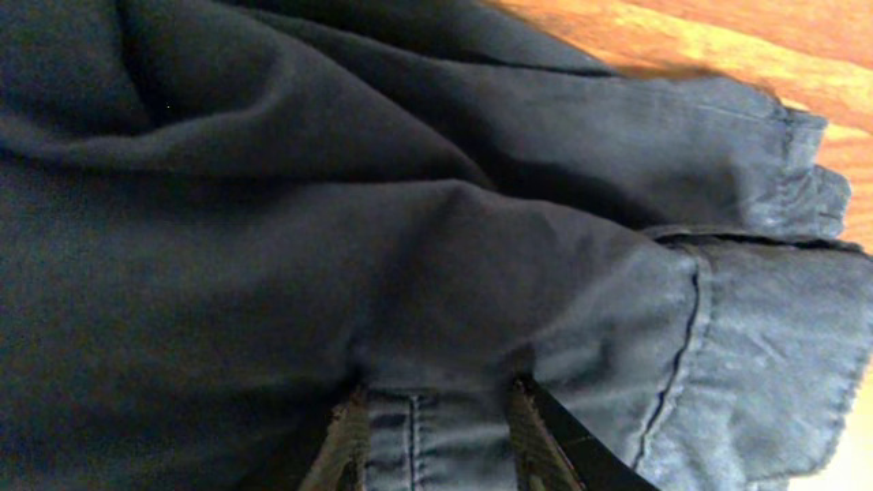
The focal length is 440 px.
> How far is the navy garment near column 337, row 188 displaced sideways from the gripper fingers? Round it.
Left 2 cm
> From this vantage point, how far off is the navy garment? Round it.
~10 cm
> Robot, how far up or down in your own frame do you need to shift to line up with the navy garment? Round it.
Up 4 cm
